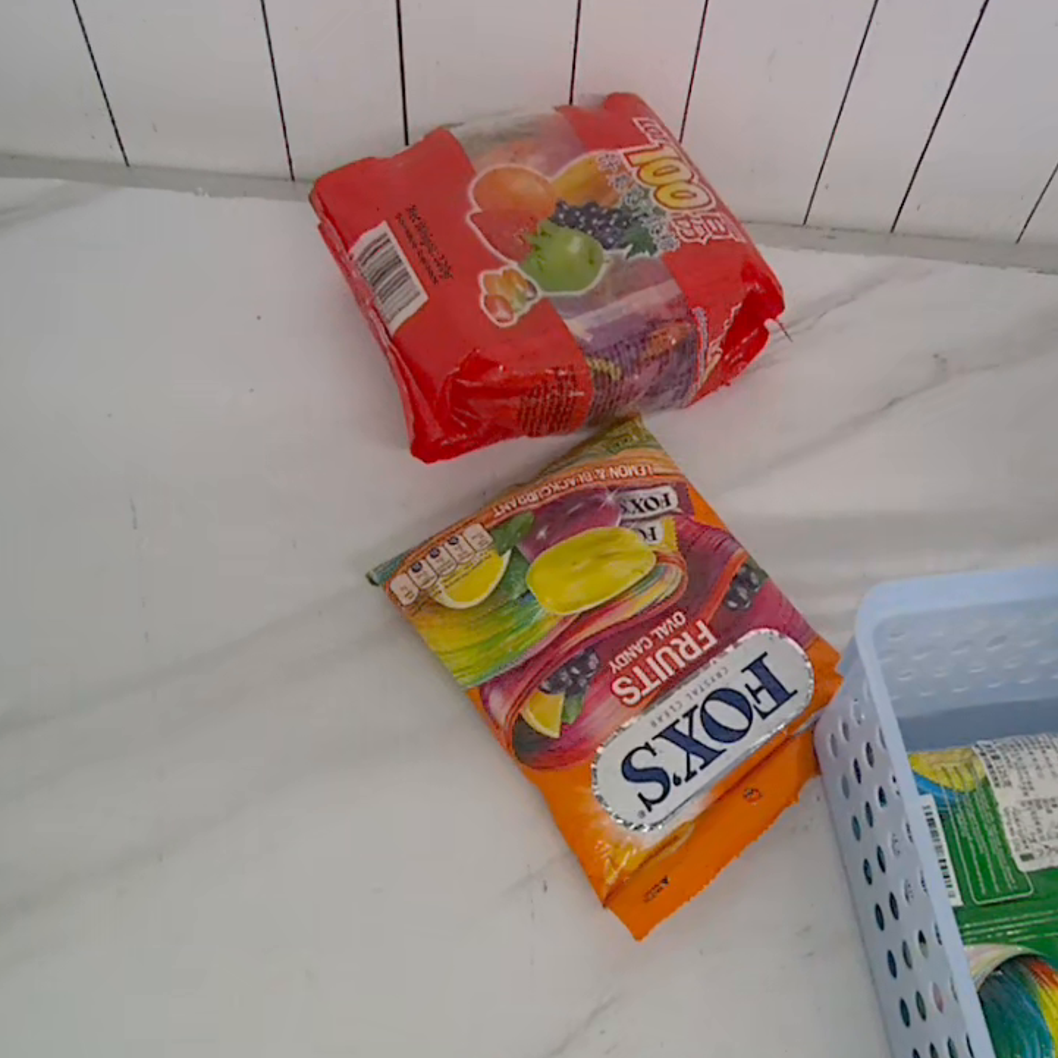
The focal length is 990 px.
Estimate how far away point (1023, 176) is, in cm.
50.9
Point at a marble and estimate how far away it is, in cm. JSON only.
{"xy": [100, 854], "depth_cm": 32.5}
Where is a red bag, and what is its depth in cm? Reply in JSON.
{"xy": [559, 281], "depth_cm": 39.4}
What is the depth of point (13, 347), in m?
0.409
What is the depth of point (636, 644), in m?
0.361
